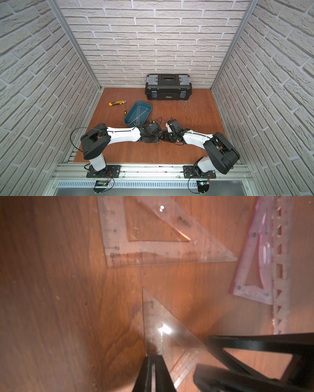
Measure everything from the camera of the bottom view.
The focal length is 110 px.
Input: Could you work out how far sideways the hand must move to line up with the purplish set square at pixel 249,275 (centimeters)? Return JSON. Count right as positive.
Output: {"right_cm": 9.9}
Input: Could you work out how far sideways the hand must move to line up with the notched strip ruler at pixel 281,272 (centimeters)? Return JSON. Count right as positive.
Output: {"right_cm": 14.8}
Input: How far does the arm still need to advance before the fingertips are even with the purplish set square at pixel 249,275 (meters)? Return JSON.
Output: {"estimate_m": 0.049}
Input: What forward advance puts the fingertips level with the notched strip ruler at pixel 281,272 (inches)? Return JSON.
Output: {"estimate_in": 2.5}
